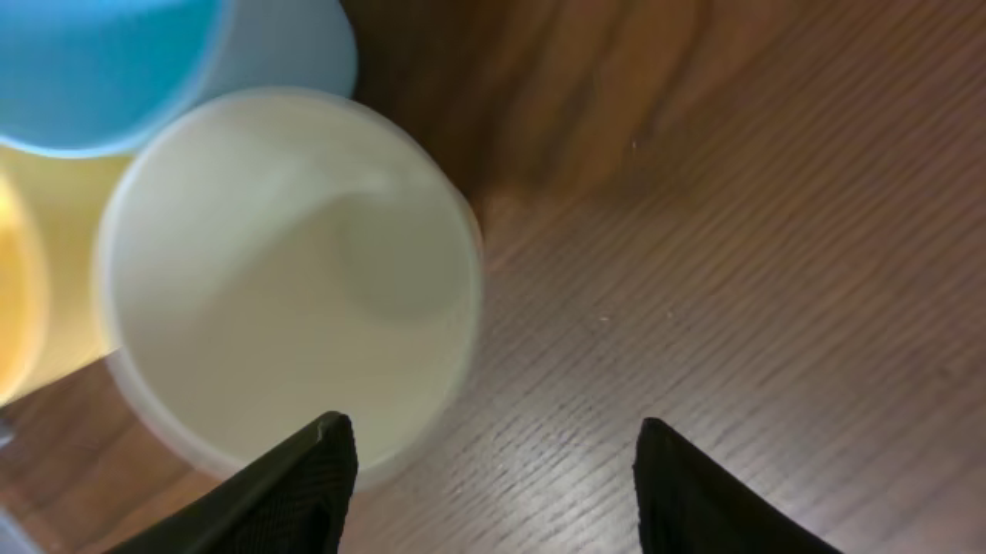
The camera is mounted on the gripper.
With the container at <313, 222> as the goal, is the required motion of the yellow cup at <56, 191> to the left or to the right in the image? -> Right
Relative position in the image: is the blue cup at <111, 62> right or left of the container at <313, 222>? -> Left
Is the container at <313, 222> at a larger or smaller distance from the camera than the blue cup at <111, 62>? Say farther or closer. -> Farther
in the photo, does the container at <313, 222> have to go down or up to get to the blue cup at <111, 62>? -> Up
